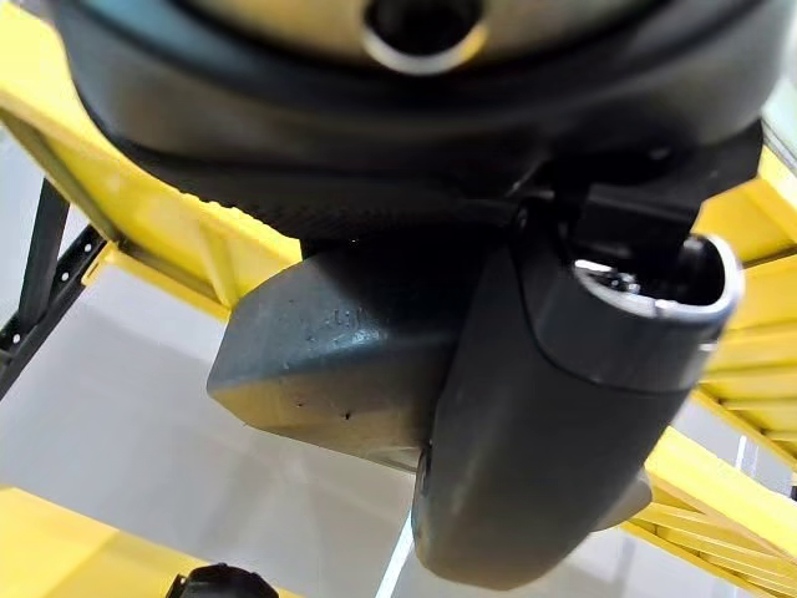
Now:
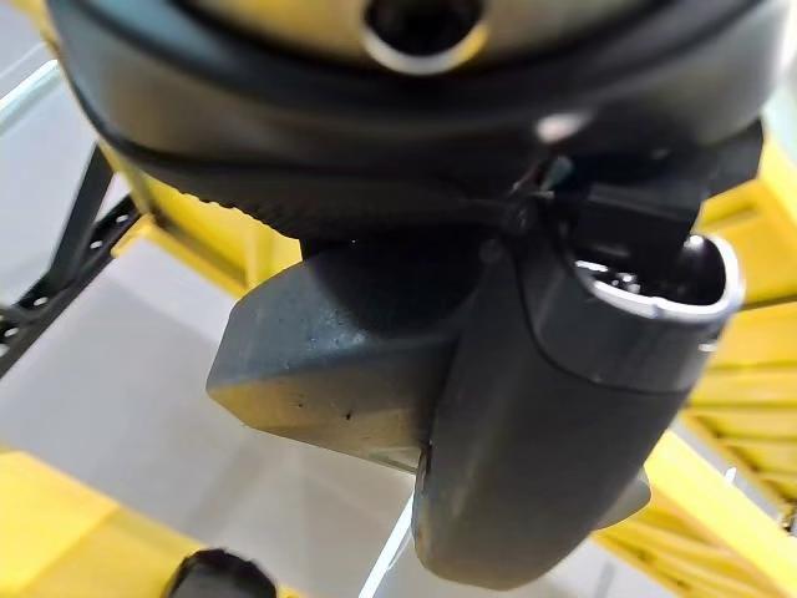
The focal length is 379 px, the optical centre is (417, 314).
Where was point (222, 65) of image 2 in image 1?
on the gripper
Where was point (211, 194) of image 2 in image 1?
on the gripper
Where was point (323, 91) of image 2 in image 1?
on the gripper
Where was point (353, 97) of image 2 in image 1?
on the gripper
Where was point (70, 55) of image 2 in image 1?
on the gripper
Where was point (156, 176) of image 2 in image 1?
on the gripper
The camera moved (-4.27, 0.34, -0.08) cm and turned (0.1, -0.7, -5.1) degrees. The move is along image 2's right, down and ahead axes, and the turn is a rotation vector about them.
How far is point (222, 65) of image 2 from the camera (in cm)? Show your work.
Match in image 1: it moves with the camera, so can't triangulate
Estimated depth ≈ 4.5 cm
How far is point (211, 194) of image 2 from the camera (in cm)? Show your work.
Match in image 1: it moves with the camera, so can't triangulate
Estimated depth ≈ 6.2 cm
